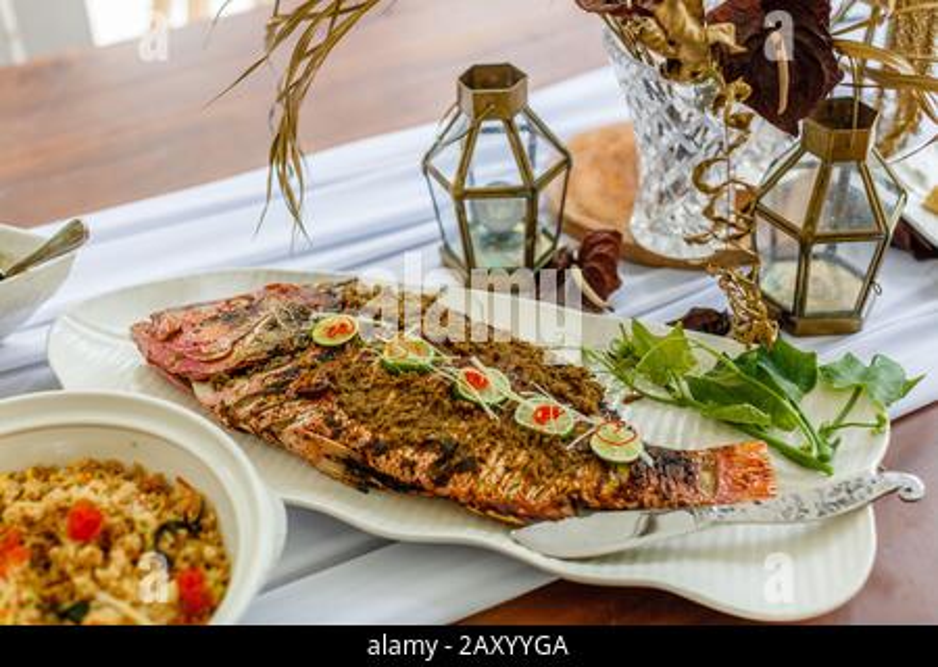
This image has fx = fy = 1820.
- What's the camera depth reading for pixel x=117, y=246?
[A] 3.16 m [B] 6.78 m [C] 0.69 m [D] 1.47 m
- D
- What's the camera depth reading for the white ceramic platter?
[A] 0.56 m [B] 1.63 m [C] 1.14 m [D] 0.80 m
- C
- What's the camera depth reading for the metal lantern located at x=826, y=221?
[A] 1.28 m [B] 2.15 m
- A
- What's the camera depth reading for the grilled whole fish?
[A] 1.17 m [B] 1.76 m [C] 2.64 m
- A
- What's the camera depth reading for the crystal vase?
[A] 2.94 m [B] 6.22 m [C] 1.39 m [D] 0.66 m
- C
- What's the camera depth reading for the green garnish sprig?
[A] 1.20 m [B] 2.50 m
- A
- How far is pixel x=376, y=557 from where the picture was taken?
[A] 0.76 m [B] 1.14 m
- B
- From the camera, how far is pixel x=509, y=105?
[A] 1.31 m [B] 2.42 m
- A
